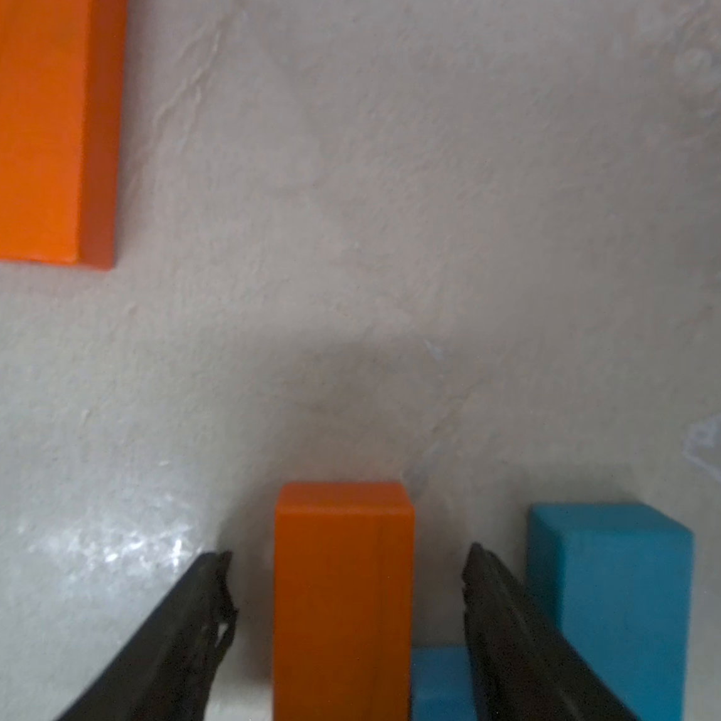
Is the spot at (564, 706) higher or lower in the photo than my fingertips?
The spot at (564, 706) is lower in the photo.
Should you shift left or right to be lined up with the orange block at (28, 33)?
My answer: left.
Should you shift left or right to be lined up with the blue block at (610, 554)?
My answer: right.
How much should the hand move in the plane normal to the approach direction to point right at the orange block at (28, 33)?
The gripper should go 0.060 m left and 0.101 m up.
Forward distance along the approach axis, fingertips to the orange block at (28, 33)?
Something like 0.031 m.
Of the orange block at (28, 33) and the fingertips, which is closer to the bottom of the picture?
The fingertips are closer to the bottom edge than the orange block at (28, 33).
